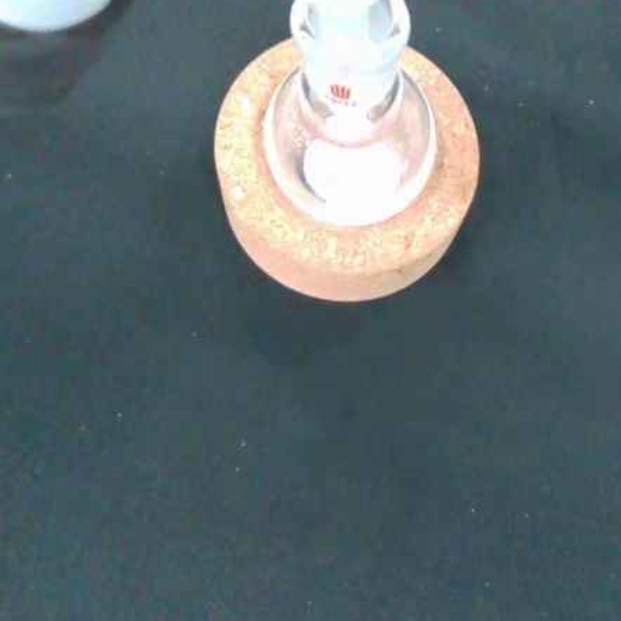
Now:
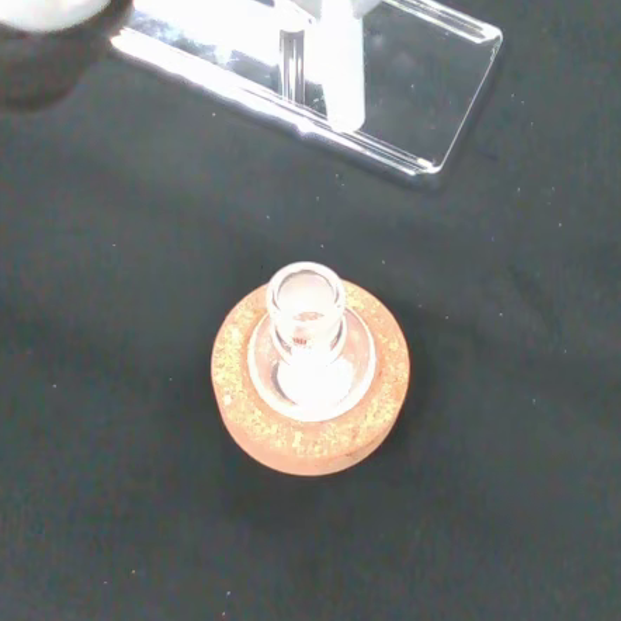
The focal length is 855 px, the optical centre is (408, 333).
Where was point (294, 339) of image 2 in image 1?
[332, 88]
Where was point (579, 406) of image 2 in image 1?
out of view
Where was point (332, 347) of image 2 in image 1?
[381, 114]
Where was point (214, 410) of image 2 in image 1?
[219, 215]
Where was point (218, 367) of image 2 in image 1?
[224, 149]
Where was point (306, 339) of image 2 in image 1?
[350, 88]
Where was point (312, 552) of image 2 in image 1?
[349, 397]
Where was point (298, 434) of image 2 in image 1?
[333, 241]
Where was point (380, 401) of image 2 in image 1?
[440, 200]
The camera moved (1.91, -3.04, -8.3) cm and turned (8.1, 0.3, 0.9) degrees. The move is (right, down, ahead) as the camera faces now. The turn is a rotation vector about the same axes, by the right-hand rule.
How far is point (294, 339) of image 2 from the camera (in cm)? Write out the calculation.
Match in image 1: (332, 88)
Lens distortion: small
With the camera's turn undone = (332, 88) rotated by (-8.1, -0.3, -0.9) degrees = (327, 216)
Parallax in y = 216 - 339 = -123 px
Pixels from centre = 216 - 333 = -117 px
Depth = (focal length × move down - pixels from centre × move ahead) / parallax = (855 × (-3.04) - (-117) × (-8.3)) / (-123) = (-2599.2 - 971.1) / (-123) = -3570.3 / (-123) = 29.0 cm
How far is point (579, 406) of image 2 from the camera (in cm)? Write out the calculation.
Match in image 1: out of view, so can't triangulate
Estimated depth ≈ 38.4 cm
